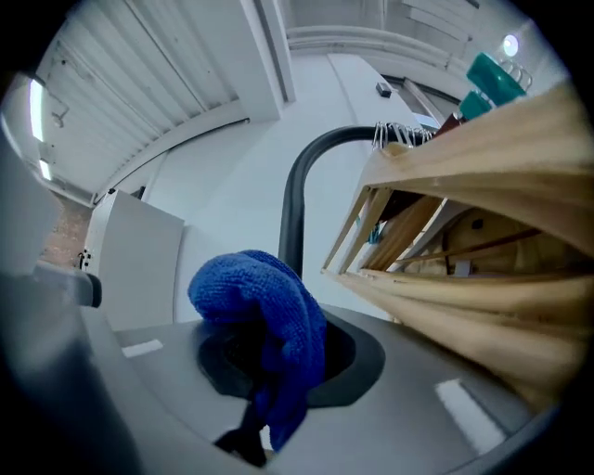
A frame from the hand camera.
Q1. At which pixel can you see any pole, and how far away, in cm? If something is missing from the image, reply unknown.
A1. x=293, y=206, 14.0 cm

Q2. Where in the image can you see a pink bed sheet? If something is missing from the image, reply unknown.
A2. unknown

